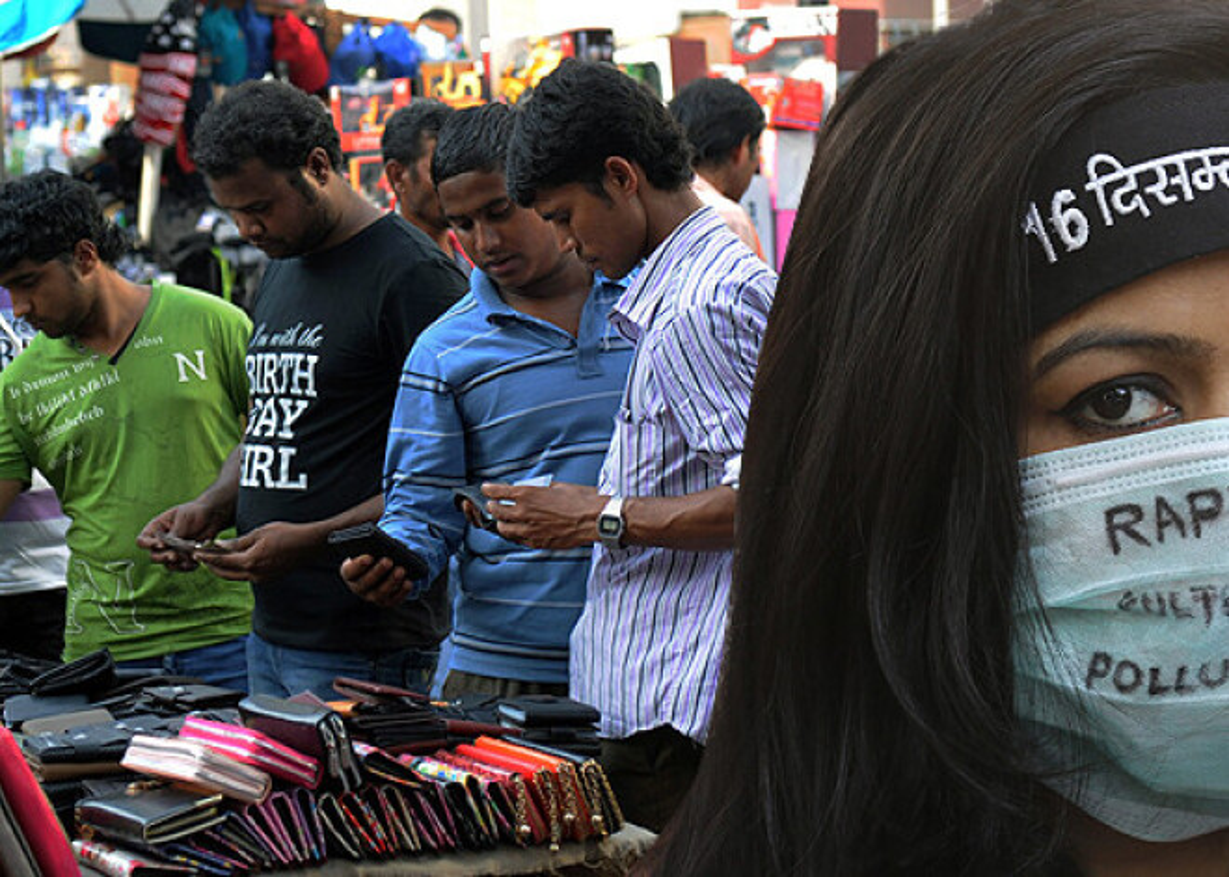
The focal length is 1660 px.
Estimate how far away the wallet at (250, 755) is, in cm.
254.9
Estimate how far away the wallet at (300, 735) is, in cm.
253.9
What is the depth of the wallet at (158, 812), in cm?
247.9
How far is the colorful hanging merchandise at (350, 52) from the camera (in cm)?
836.7
